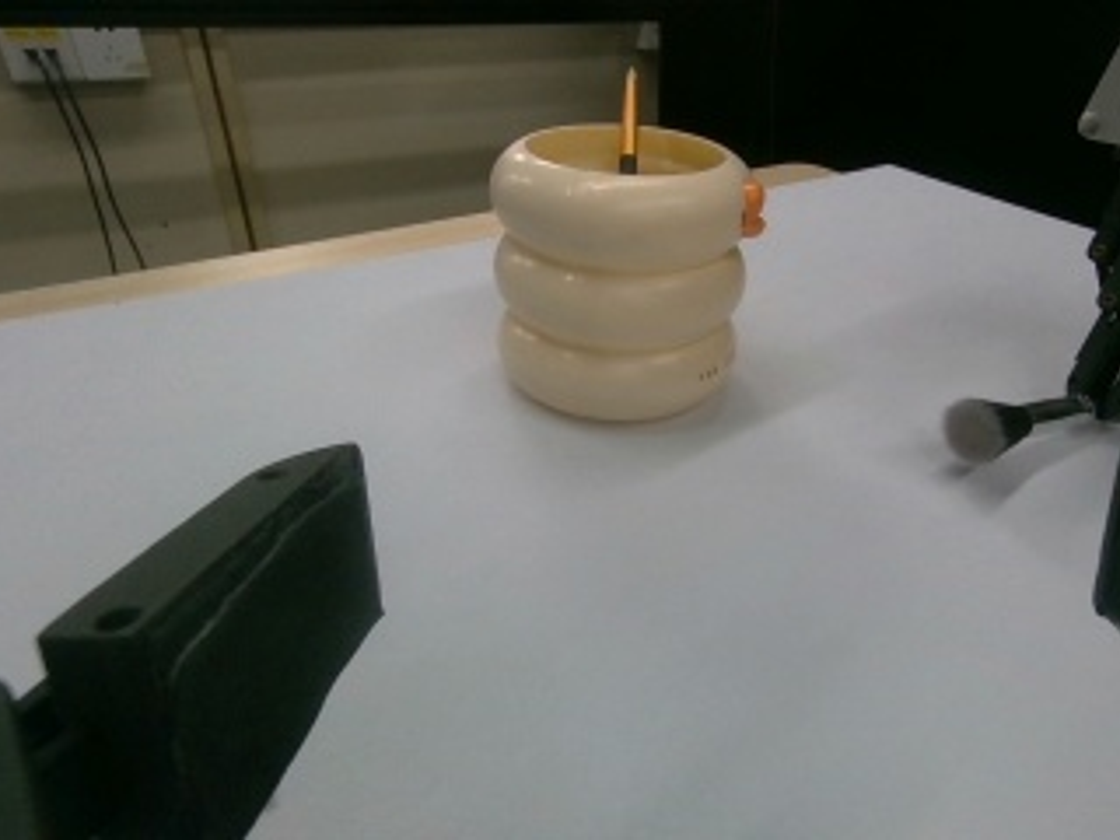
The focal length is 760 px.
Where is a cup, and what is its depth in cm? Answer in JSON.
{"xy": [617, 264], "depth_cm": 26.8}
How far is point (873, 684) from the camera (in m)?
0.210
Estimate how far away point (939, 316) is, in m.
0.420
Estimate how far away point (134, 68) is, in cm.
115.7
